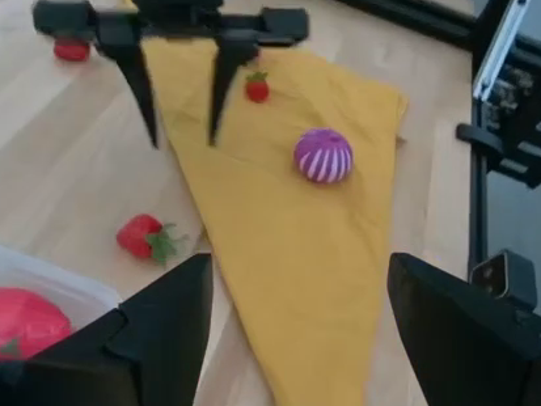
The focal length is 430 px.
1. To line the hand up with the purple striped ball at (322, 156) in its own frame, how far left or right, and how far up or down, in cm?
right: 3.9 and down: 3.7
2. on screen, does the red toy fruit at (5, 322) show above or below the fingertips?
below
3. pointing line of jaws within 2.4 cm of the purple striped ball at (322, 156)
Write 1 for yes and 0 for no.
0
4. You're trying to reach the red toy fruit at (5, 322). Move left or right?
left
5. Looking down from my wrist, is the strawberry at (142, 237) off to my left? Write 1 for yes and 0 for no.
1
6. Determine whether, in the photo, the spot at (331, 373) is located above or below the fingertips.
below
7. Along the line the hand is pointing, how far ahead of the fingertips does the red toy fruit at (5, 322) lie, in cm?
9.9
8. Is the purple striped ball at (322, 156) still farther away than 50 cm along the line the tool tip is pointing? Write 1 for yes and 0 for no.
0
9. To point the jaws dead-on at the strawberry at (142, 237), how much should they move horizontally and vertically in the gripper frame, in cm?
left: 10.1 and down: 7.5
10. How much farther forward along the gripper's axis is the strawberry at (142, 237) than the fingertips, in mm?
183
